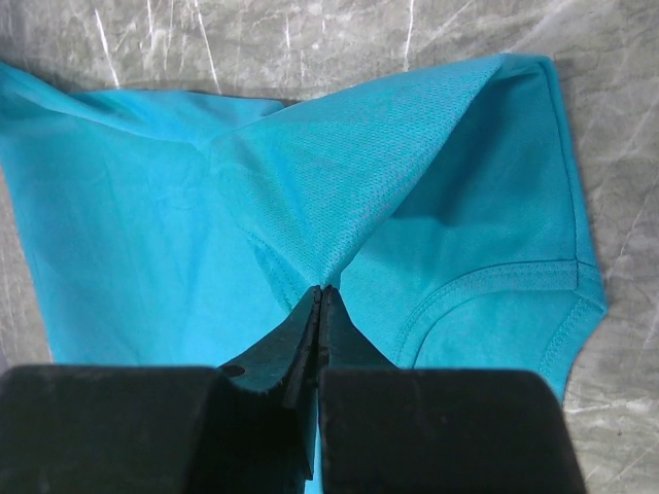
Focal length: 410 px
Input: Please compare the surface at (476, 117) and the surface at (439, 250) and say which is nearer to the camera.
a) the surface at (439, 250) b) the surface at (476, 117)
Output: b)
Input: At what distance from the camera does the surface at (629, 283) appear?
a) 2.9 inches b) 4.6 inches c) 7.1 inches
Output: c)
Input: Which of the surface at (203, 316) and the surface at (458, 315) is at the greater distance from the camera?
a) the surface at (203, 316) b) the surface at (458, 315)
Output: a)
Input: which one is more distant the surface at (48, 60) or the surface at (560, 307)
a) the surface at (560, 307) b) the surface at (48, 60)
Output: b)
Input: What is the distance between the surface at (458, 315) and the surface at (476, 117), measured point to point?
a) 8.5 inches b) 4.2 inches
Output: b)
